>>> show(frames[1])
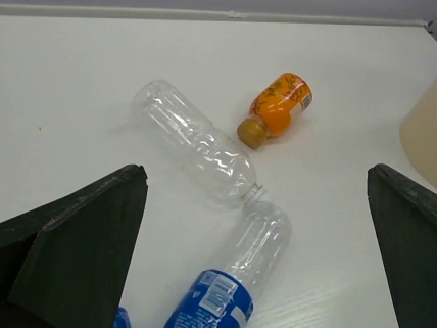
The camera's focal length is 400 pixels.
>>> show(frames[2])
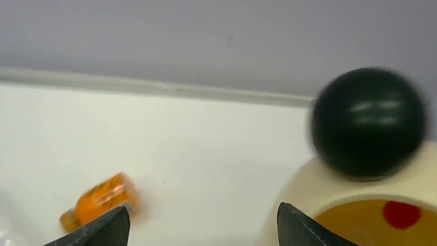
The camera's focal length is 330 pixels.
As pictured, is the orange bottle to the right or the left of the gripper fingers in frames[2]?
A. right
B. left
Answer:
B
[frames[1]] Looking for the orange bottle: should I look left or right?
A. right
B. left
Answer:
A
